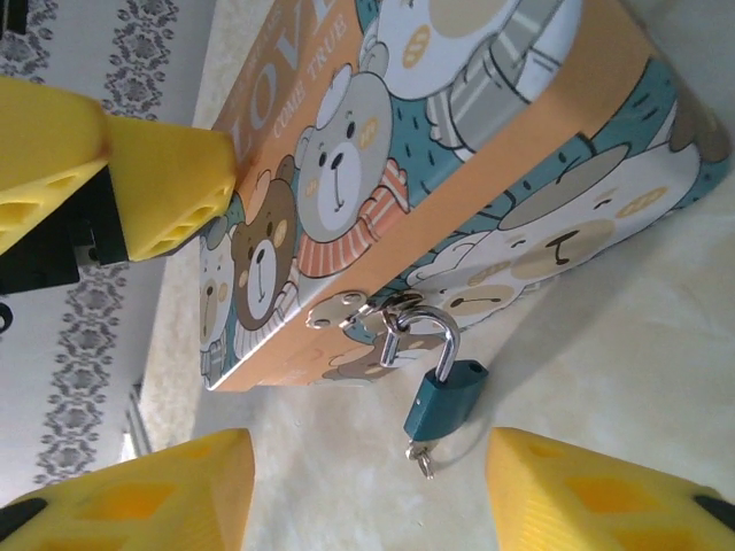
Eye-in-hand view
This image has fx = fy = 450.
Question: How much more remote from the camera is pixel column 372, row 320 than pixel column 512, row 21? Use cm. Roughly is fine. Say it as you would aloud.
Answer: six centimetres

Question: whether pixel column 173, row 512 is farther from the viewer than pixel column 223, row 294
Reply YES or NO.
Answer: NO

Question: Judging from the image, how far is pixel column 372, row 320 from pixel column 173, row 512? Use cm. Roughly is fine. Say it as you would aloud.
Answer: eight centimetres

Question: What's the depth to pixel column 364, row 526? Use cm. Roughly is fine. Say it as you would aloud.
Answer: twenty centimetres

Question: Pixel column 524, row 125 is how far from the camera? Use cm. Roughly is fine. Say it as you would aloud.
Answer: seven centimetres

